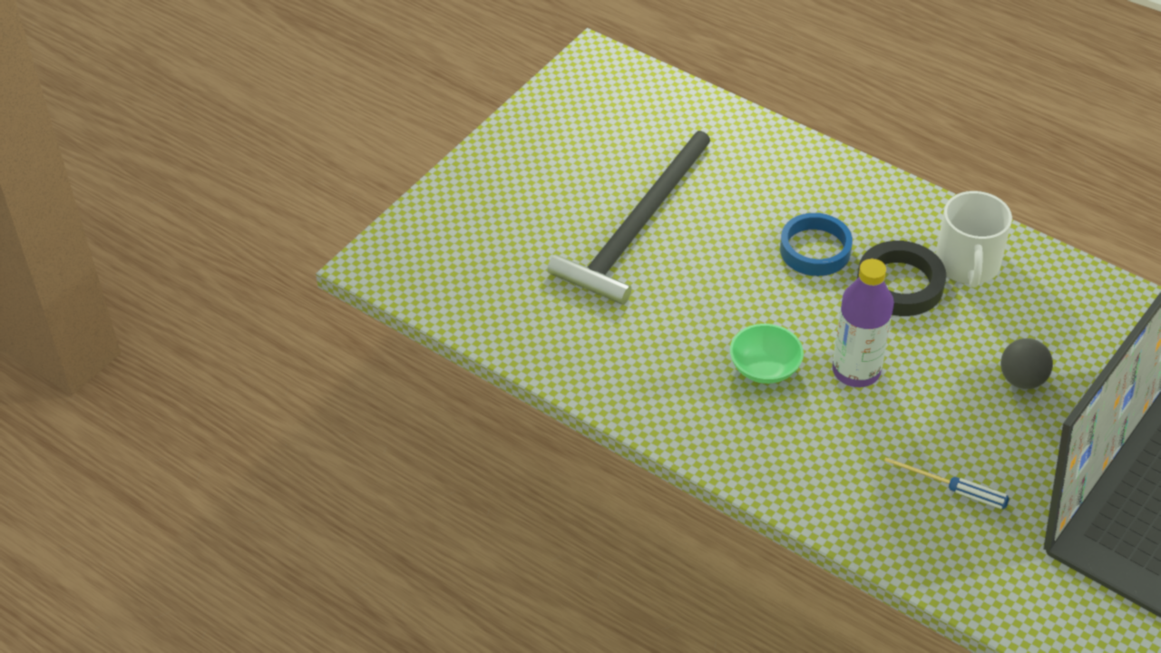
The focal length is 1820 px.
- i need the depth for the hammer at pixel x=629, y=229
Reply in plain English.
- The hammer at pixel x=629, y=229 appears at a camera distance of 2.38 m.
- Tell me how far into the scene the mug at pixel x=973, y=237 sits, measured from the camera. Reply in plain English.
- The mug at pixel x=973, y=237 is at a depth of 2.28 m.
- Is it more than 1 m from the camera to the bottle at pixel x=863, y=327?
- yes
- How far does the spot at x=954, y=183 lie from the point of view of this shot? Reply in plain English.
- The depth of the spot at x=954, y=183 is 3.37 m.
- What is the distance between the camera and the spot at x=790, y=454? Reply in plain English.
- The camera sees the spot at x=790, y=454 at a depth of 2.17 m.
